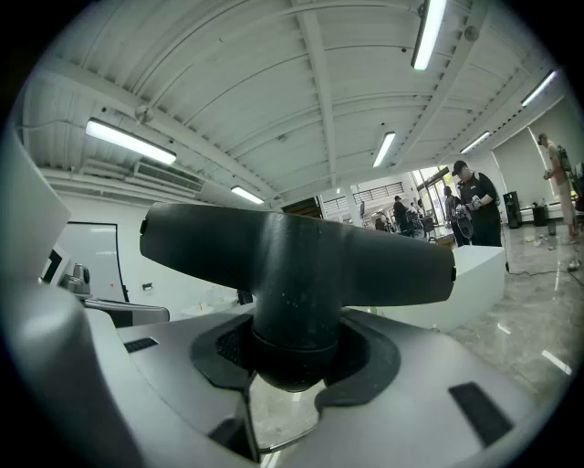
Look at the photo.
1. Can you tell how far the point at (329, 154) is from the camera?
It's roughly 2.36 m from the lens.
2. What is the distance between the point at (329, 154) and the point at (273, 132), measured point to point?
The distance is about 1.17 m.
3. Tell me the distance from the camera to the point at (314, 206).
4.59 m, roughly.
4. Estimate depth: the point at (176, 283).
2.00 m, roughly.
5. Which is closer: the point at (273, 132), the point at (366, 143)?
Looks like the point at (273, 132).
